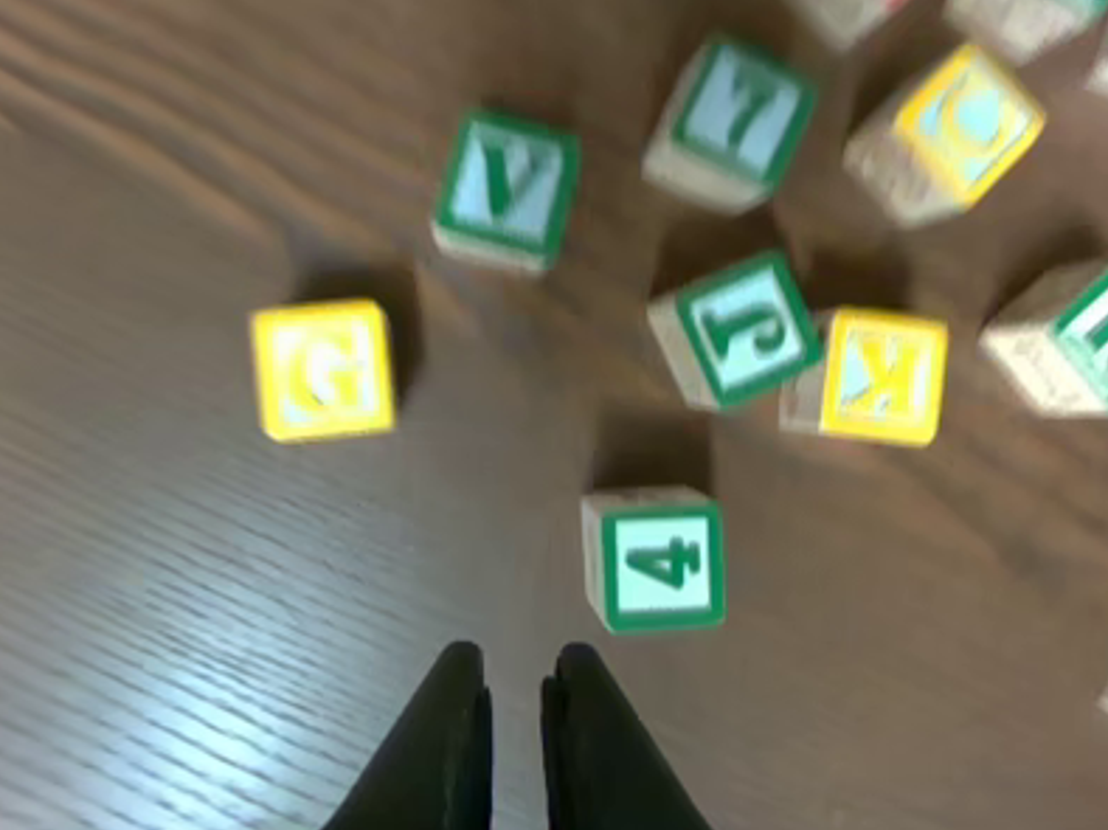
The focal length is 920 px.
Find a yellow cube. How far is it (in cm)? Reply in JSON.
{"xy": [319, 341], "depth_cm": 21.7}
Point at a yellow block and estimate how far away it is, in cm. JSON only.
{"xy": [968, 119], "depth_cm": 22.9}
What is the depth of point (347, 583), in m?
0.248
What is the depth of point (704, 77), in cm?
22.4
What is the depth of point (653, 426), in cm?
25.4
